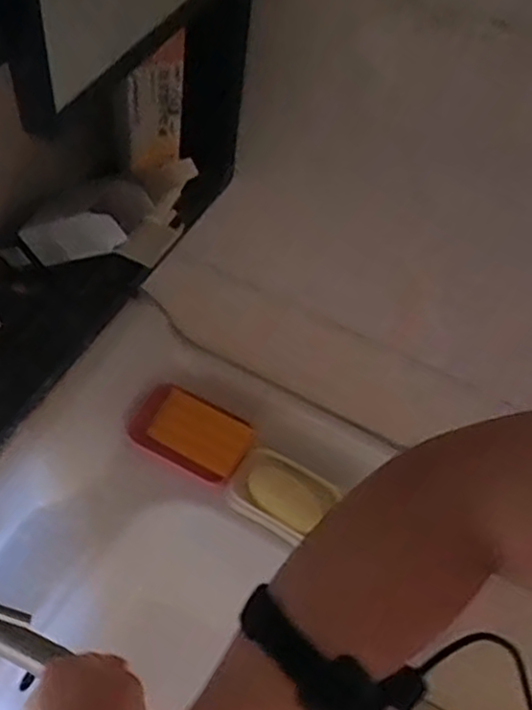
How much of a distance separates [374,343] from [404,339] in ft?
0.111

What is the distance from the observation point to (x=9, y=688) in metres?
0.629

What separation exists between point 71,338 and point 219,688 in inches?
10.45

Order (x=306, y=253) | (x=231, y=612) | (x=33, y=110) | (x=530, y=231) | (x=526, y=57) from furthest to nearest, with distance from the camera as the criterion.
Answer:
1. (x=231, y=612)
2. (x=306, y=253)
3. (x=530, y=231)
4. (x=526, y=57)
5. (x=33, y=110)

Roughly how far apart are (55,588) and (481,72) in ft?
1.965

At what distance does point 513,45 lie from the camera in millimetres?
463

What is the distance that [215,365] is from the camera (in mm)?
835

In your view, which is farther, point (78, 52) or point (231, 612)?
point (231, 612)

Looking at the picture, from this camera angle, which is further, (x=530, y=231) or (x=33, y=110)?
(x=530, y=231)

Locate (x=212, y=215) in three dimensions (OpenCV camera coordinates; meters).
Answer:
(-0.053, -0.133, 0.678)

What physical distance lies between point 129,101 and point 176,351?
0.375 metres

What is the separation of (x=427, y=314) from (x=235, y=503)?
0.289 meters

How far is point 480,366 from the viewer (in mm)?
650

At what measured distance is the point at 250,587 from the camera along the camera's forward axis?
2.385ft

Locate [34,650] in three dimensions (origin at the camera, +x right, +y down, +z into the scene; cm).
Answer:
(-19.3, 24.6, 53.2)

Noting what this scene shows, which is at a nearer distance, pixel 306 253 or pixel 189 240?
pixel 306 253

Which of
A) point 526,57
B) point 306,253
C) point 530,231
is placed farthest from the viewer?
point 306,253

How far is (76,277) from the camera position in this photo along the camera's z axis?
1.655 feet

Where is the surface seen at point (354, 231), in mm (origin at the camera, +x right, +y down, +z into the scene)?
(72, -101, 603)

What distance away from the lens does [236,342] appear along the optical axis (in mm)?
797

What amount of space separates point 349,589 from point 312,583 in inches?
0.73

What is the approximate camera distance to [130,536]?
74.5 cm

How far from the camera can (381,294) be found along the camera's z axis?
0.640 metres
